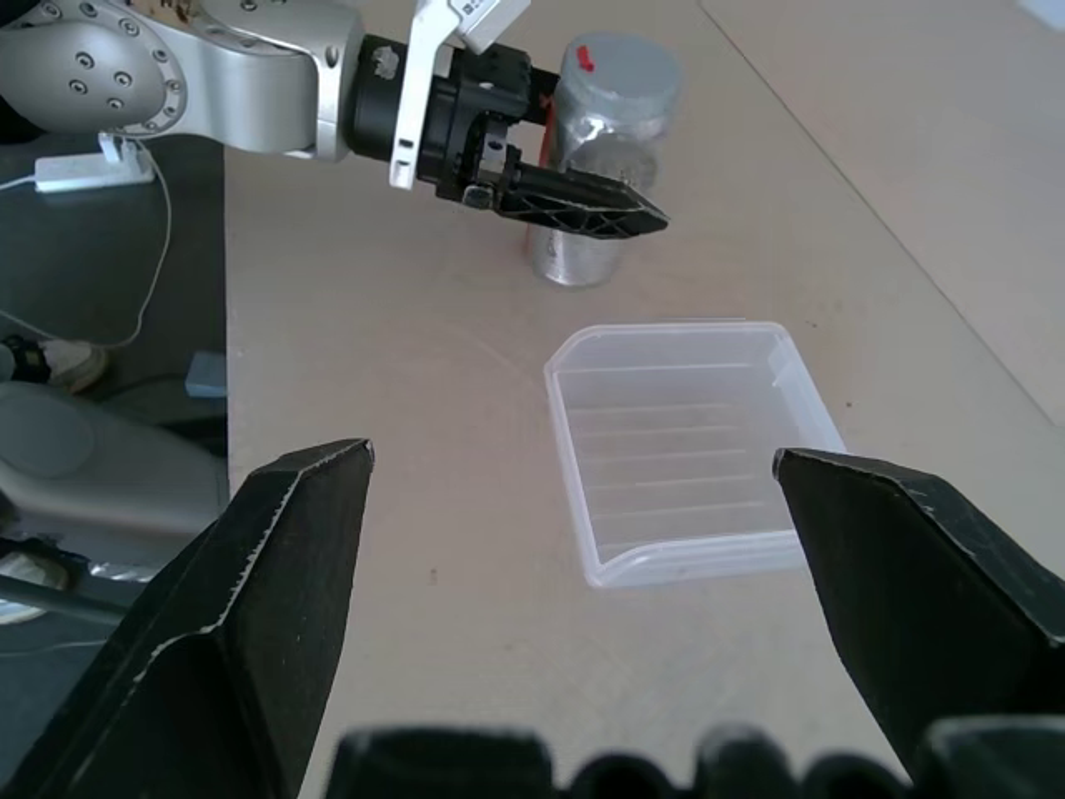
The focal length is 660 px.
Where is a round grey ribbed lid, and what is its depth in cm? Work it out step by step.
Pixel: (619, 75)
Endpoints: (562, 65), (680, 87)
Span in the image = √((680 - 562)² + (87 - 65)²) = 120 px
Real span ≈ 5.2 cm
Depth = focal length · real span / span in the image = 660 · 5.2 / 120 = 28.6 cm
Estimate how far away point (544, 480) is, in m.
0.30
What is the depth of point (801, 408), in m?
0.33
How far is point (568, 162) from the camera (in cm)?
29.6
